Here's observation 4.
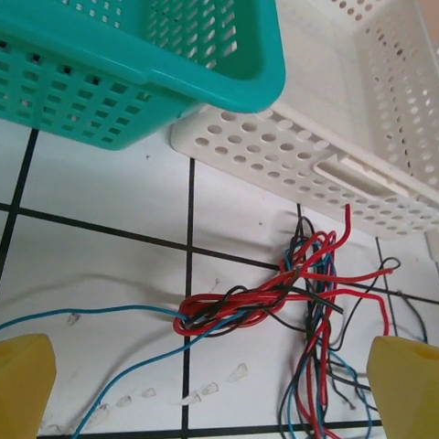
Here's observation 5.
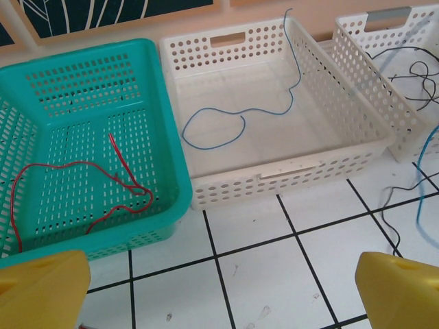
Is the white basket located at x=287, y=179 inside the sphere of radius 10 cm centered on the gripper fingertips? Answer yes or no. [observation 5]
No.
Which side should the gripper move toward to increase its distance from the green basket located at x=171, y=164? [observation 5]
right
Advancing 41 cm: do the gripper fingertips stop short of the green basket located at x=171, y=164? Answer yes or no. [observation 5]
No.
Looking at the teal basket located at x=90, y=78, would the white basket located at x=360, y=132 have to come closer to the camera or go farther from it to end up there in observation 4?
closer
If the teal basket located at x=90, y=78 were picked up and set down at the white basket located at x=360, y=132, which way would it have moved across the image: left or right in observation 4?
right
